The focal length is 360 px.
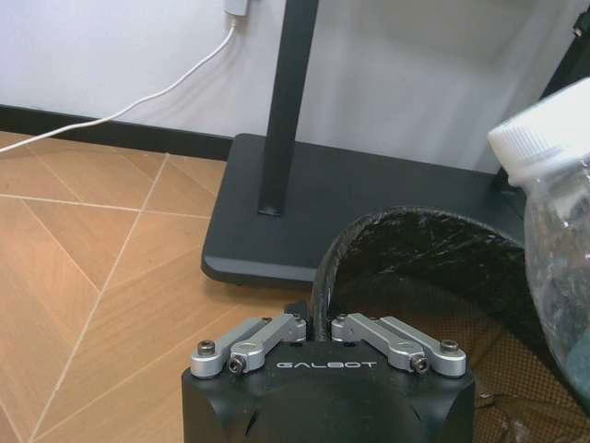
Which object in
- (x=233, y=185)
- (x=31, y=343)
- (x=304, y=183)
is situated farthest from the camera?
(x=304, y=183)

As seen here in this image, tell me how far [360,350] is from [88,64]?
0.822 metres

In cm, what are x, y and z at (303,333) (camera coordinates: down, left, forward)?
(5.2, -0.3, 17.6)

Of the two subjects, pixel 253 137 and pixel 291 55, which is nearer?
pixel 291 55

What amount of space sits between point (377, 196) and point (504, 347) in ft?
1.461

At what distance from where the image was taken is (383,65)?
76.1cm

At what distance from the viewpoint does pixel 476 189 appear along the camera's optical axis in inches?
31.08

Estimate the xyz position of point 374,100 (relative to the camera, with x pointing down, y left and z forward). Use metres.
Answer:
(-0.282, -0.173, 0.804)

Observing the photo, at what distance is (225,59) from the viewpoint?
73.2 cm

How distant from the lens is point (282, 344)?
0.153 metres

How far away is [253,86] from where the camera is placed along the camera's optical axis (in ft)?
2.520

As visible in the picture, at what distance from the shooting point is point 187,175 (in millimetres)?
788

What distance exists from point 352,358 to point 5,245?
1.994 ft

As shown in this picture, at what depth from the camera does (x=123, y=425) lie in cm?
37.5

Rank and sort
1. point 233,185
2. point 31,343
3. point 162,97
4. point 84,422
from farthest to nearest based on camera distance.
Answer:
1. point 162,97
2. point 233,185
3. point 31,343
4. point 84,422

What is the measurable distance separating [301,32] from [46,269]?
0.483 metres

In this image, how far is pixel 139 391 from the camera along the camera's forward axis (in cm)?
40.6

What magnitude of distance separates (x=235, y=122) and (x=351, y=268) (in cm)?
63.1

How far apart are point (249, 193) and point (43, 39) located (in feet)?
1.697

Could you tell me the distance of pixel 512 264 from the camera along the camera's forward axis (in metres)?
0.264

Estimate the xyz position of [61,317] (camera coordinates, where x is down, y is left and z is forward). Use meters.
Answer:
(0.116, 0.303, 0.461)

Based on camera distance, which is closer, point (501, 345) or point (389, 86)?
point (501, 345)

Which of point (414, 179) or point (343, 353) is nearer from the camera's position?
point (343, 353)
